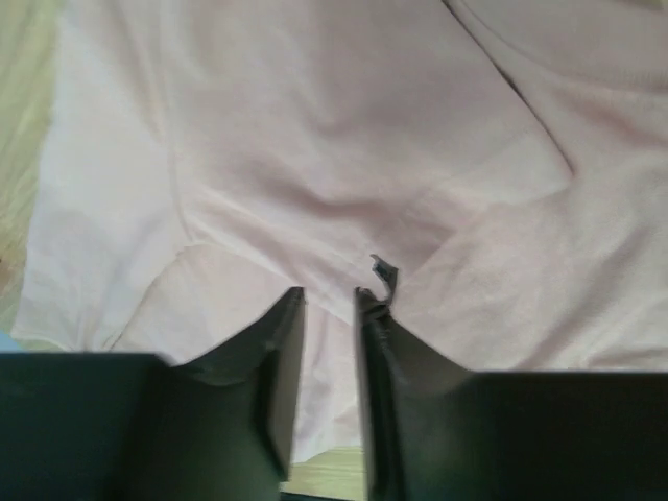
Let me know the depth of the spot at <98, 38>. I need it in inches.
8.3 inches
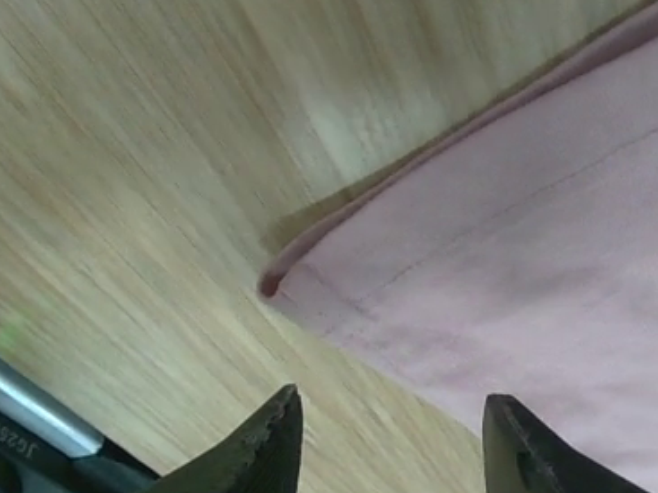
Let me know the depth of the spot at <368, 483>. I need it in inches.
8.7 inches
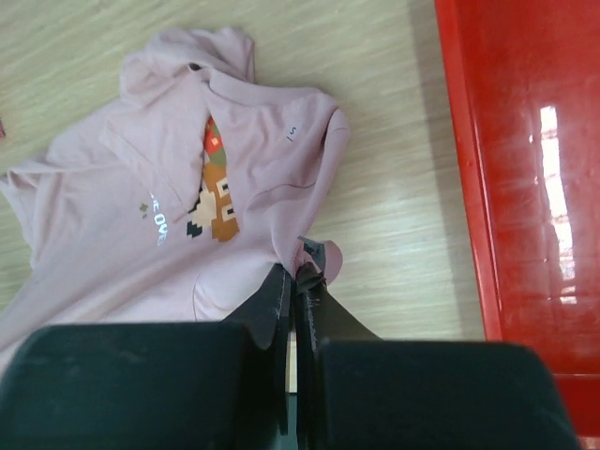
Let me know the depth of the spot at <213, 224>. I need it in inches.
16.8 inches
